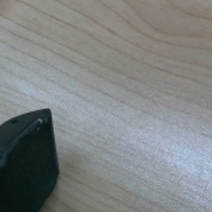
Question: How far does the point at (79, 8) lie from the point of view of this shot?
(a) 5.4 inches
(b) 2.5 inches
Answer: a

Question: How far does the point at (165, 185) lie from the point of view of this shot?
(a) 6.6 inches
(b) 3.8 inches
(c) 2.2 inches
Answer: b

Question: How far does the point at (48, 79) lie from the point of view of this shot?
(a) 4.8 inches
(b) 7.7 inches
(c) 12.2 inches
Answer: a

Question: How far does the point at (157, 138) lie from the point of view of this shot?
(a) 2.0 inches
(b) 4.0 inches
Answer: b

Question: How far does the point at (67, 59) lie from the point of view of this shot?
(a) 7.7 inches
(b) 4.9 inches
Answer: b

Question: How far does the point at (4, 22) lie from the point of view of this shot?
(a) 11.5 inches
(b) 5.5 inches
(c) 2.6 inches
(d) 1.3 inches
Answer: b

